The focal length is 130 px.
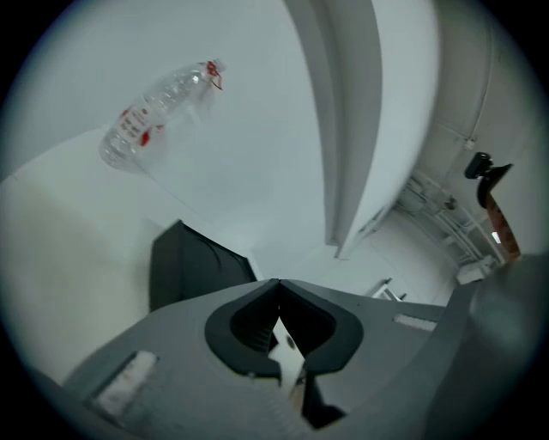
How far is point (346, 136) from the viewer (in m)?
0.48

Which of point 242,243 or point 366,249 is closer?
point 242,243

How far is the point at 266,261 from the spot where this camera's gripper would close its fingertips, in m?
0.93

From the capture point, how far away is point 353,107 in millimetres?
355

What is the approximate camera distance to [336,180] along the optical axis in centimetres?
70.5

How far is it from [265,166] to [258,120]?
151 millimetres

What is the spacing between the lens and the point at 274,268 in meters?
1.19

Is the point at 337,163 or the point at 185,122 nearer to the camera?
the point at 185,122

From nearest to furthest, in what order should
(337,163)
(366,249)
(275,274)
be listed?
(337,163) → (275,274) → (366,249)

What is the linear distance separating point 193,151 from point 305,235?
2.983ft

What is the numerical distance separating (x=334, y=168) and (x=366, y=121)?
286 mm

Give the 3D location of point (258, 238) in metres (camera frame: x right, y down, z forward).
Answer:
(-0.094, 0.111, 0.714)

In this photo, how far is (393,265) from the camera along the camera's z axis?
160.1cm

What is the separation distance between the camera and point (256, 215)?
580 mm

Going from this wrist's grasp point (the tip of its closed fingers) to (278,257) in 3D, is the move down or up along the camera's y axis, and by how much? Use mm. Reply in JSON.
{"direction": "down", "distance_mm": 270}

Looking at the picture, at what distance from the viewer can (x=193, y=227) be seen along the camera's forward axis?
0.35m

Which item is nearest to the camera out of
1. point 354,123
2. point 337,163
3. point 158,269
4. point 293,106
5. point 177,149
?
point 158,269

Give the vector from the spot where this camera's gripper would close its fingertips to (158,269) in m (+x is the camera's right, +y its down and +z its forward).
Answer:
(-0.178, 0.020, 0.033)

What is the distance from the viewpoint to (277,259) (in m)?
1.06

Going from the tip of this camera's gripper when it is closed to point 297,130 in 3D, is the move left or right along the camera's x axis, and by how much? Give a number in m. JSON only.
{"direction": "right", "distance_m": 0.066}

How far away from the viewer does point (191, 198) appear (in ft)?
1.22

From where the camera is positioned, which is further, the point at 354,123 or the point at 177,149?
the point at 354,123

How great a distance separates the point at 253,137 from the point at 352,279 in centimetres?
223.7

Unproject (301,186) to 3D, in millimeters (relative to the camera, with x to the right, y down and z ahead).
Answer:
(123, -150, 596)

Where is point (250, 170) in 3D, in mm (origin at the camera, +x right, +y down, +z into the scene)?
(-83, -161, 416)

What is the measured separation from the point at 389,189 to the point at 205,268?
139.1cm

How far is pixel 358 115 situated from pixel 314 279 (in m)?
2.09
